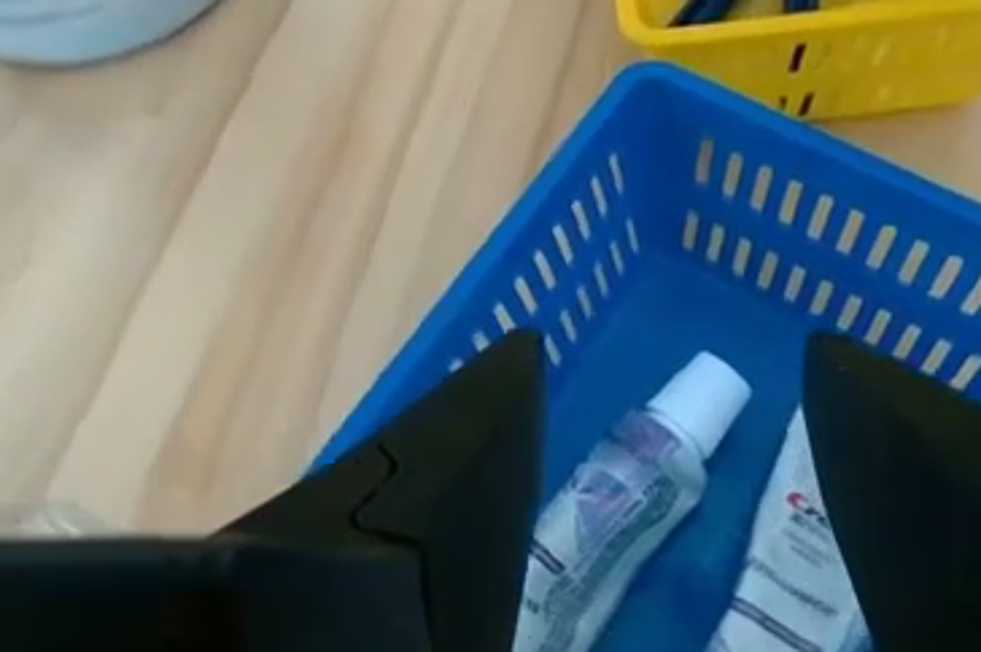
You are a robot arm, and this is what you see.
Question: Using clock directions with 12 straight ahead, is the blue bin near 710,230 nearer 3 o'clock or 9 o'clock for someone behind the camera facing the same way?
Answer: 3 o'clock

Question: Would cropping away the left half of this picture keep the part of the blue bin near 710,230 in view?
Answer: yes

